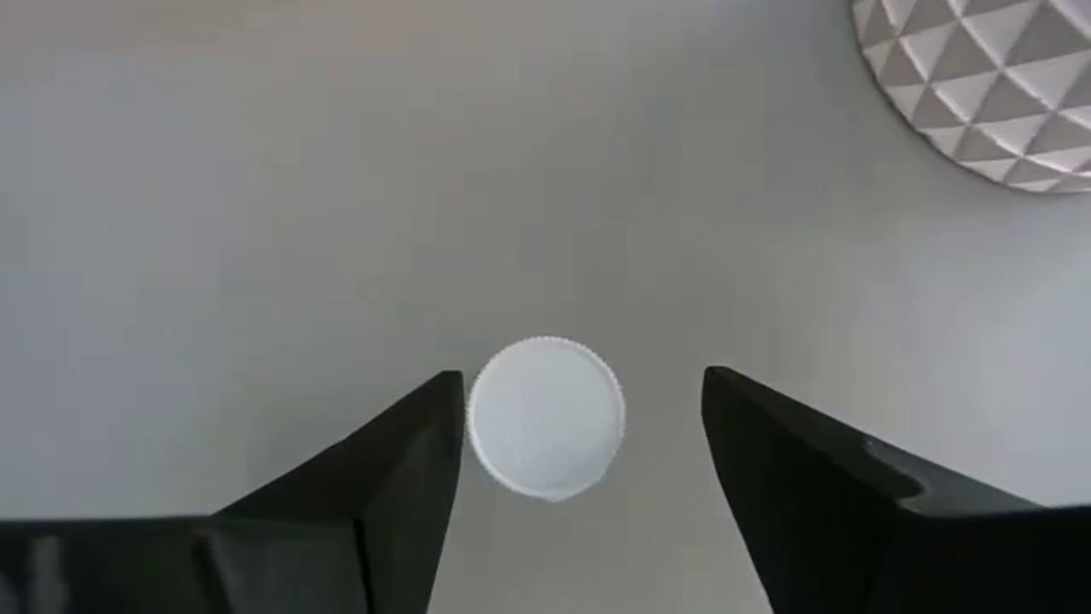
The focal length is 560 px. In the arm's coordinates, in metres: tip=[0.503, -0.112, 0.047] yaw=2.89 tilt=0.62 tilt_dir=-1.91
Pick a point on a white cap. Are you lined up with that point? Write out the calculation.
White cap: at (546, 418)
Where the gripper would land if lowered vertically: (596, 397)
Offset right in the image ~ -0.011 m
Offset up in the image ~ -0.006 m
Image right, in the arm's axes = (cos(yaw), sin(yaw)) = (cos(2.89), sin(2.89)) = (-0.969, 0.249)
Image up, in the arm's axes = (-sin(yaw), cos(yaw)) = (-0.249, -0.969)
Move = offset right * image right + offset up * image up = -0.011 * (-0.969, 0.249) + (-0.006) * (-0.249, -0.969) = (0.012, 0.003) m
Goal = tip + move = (0.503, -0.112) + (0.012, 0.003) = (0.515, -0.109) m
Length of the move = sqrt(0.012**2 + 0.003**2) = 0.012 m
Lined up (within 0.02 m)? 0.012 < 0.02, so yes
